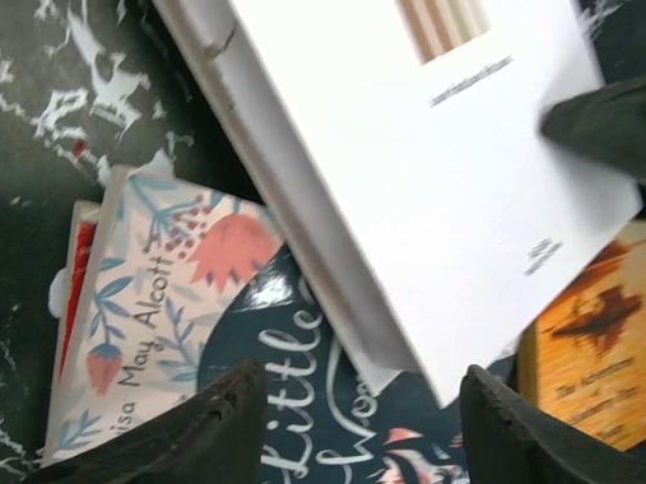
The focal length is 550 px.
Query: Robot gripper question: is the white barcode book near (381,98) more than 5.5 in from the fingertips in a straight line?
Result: no
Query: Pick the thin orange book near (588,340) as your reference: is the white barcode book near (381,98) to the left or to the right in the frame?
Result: left
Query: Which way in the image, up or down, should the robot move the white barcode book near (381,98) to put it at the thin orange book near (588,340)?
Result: down
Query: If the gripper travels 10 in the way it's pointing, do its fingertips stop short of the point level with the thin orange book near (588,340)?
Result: no
